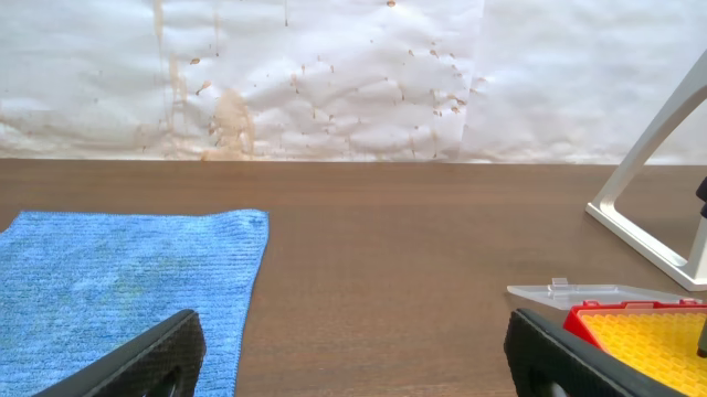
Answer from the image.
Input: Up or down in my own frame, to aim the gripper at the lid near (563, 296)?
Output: down
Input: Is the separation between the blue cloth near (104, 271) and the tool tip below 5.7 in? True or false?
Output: false
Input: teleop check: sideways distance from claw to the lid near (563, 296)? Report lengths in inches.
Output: right by 8.0 in
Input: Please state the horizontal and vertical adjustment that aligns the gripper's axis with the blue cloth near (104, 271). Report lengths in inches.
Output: left by 10.0 in, then down by 5.8 in
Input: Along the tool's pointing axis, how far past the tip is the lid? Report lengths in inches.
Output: roughly 8.6 in
